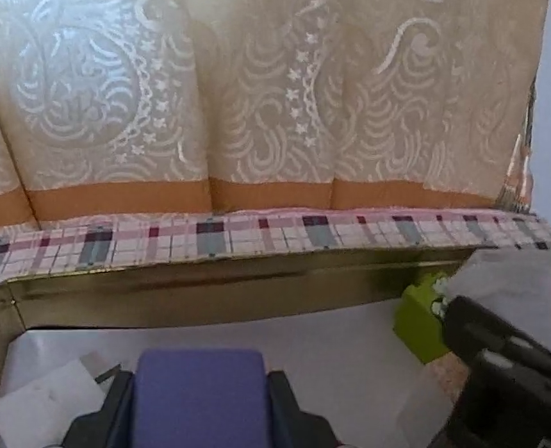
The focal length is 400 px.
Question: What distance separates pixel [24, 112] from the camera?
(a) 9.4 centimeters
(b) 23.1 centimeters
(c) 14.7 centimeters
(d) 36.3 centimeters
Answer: b

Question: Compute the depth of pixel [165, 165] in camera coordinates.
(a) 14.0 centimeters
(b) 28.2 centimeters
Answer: b

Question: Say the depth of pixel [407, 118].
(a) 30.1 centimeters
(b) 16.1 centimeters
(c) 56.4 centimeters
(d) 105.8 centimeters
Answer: a

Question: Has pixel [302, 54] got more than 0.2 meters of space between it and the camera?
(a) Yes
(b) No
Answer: a

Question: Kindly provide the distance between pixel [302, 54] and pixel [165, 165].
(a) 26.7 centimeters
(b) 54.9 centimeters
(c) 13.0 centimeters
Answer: c

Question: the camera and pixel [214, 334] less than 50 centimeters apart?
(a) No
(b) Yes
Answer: b

